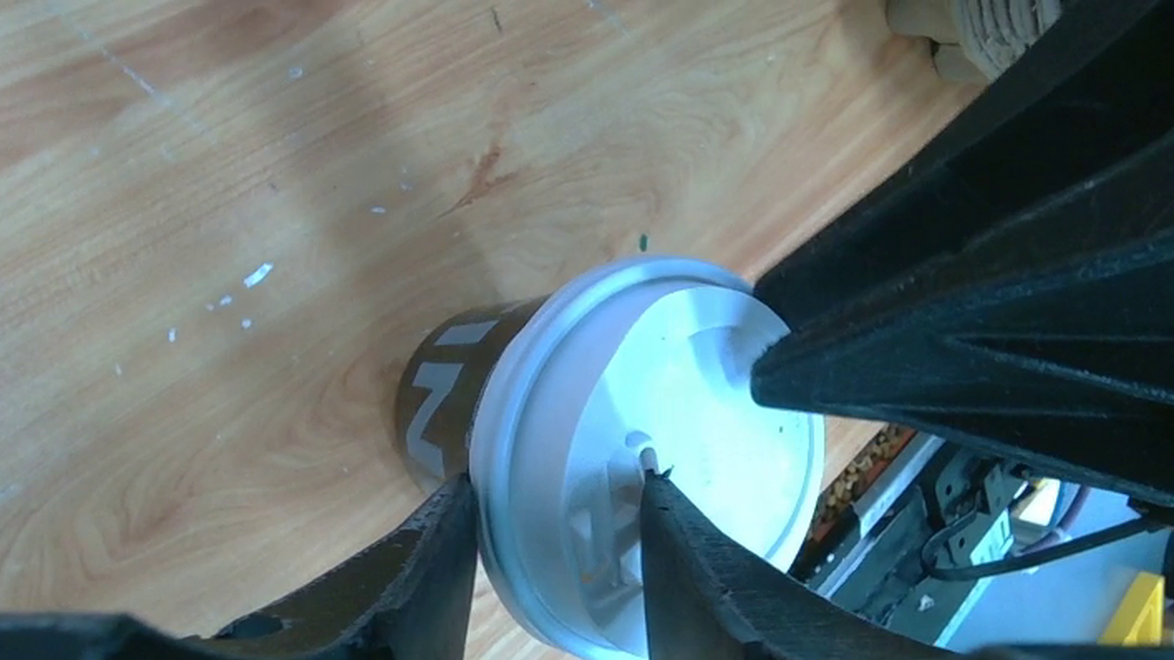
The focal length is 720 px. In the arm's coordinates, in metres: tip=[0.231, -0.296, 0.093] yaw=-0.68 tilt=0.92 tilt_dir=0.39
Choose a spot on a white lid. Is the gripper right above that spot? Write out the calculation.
White lid: pixel (617, 397)
Spot straight below the gripper: (558, 488)
Gap right in the picture ≈ 0.001 m
Gap up in the picture ≈ 0.020 m
Picture right, in the arm's axes = (cos(yaw), sin(yaw)) = (cos(-0.68), sin(-0.68)) = (0.778, -0.629)
Picture up, in the arm's axes = (-sin(yaw), cos(yaw)) = (0.629, 0.778)
Move = gap right * picture right + gap up * picture up = 0.001 * (0.778, -0.629) + 0.020 * (0.629, 0.778) = (0.013, 0.015) m
Goal = tip + move = (0.231, -0.296) + (0.013, 0.015) = (0.244, -0.281) m
Length of the move = sqrt(0.013^2 + 0.015^2) = 0.01985 m
Lined up (within 0.02 m)? 0.01985 < 0.02, so yes
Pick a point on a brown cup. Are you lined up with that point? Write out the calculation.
Brown cup: pixel (456, 355)
Spot straight below the gripper: (558, 488)
Gap right in the picture ≈ 0.003 m
Gap up in the picture ≈ 0.025 m
Picture right, in the arm's axes = (cos(yaw), sin(yaw)) = (cos(-0.68), sin(-0.68)) = (0.778, -0.629)
Picture up, in the arm's axes = (-sin(yaw), cos(yaw)) = (0.629, 0.778)
Move = gap right * picture right + gap up * picture up = 0.003 * (0.778, -0.629) + 0.025 * (0.629, 0.778) = (0.018, 0.018) m
Goal = tip + move = (0.231, -0.296) + (0.018, 0.018) = (0.249, -0.278) m
Length of the move = sqrt(0.018^2 + 0.018^2) = 0.025 m
Lined up (within 0.02 m)? 0.025 >= 0.02, so no
